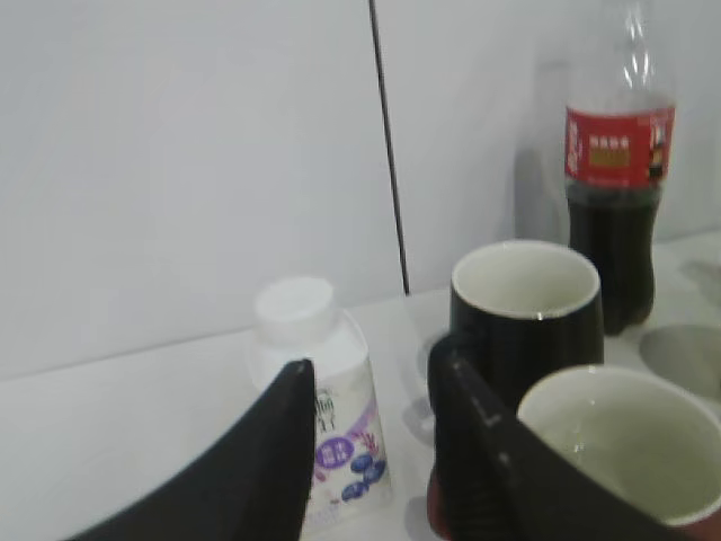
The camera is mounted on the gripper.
- How far away from the viewer does the spot at pixel (100, 410) sit? No need to be exact.
- 393 millimeters
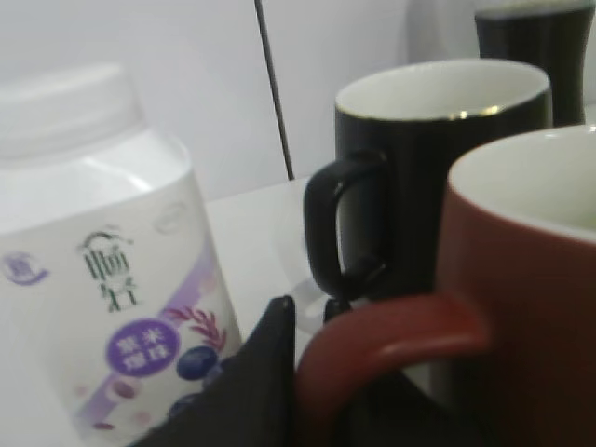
- How far away from the viewer does the spot at pixel (316, 377) sit? No need to be exact.
- 71 millimeters
